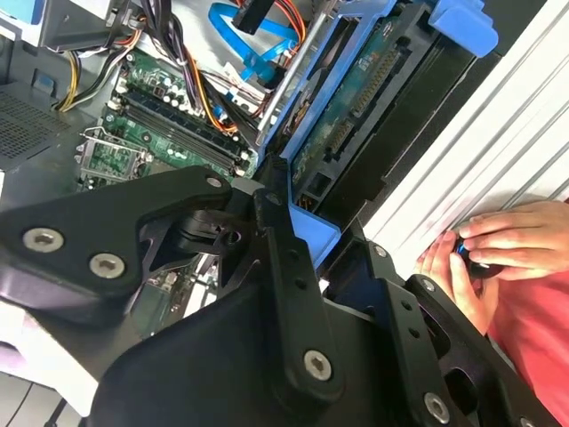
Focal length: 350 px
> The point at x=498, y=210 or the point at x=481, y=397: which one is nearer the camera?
Looks like the point at x=481, y=397.
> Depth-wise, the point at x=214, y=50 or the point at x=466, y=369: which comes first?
I'd say the point at x=466, y=369.
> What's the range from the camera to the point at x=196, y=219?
I'd estimate 10.3 cm.
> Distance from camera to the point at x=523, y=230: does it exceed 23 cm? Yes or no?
Yes
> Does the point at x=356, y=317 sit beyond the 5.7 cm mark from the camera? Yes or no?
Yes
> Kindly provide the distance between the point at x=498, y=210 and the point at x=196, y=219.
Close to 46.6 cm.
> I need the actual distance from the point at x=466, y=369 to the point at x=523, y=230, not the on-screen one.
37.6 cm
